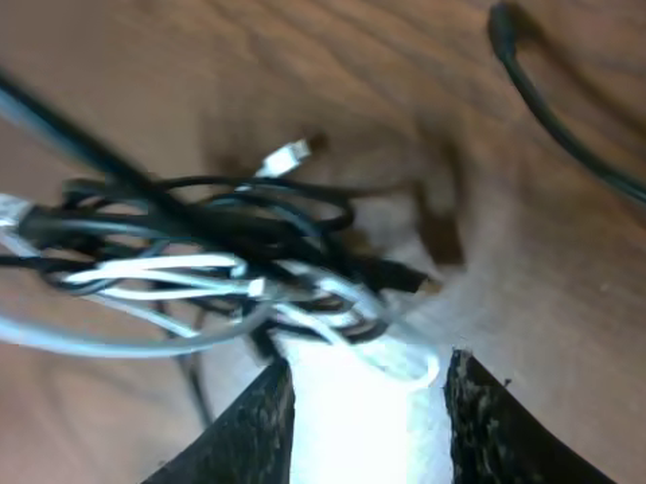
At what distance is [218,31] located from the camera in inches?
8.64

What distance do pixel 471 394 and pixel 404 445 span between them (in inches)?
5.21

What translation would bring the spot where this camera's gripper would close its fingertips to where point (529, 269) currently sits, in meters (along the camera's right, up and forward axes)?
(0.072, 0.024, 0.068)

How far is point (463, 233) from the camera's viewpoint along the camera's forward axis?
17.3 centimetres

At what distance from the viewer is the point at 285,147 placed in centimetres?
19.9

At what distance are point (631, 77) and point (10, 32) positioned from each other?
343mm

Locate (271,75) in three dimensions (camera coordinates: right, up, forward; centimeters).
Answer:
(-2.4, 7.8, 20.8)

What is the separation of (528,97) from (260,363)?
168 millimetres

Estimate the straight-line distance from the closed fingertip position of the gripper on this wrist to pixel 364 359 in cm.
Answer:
10.0

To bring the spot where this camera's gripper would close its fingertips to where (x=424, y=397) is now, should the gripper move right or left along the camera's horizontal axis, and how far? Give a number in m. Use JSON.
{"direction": "right", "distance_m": 0.036}

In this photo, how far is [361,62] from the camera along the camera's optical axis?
7.41 inches

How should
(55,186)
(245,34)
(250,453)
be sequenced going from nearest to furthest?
(250,453) → (245,34) → (55,186)

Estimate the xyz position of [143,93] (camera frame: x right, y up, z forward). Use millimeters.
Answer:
(-96, 80, 243)

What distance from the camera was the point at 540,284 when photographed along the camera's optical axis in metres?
0.161

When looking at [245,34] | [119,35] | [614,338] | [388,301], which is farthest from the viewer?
[119,35]

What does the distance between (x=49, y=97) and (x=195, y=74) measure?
110mm

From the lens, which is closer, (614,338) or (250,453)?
(250,453)

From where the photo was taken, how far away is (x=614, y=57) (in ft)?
0.482

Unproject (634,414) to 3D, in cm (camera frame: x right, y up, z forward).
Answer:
(11.4, -6.3, 14.9)

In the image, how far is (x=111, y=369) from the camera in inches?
10.37

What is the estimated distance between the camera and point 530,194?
0.161 metres

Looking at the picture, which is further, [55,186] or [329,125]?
[55,186]

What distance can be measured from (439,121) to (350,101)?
41 mm

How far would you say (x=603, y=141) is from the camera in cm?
15.0

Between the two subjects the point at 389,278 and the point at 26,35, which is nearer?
the point at 389,278

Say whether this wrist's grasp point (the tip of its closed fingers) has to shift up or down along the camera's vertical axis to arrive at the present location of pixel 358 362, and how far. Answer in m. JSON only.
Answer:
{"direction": "down", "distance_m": 0.019}

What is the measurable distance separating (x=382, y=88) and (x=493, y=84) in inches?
1.79
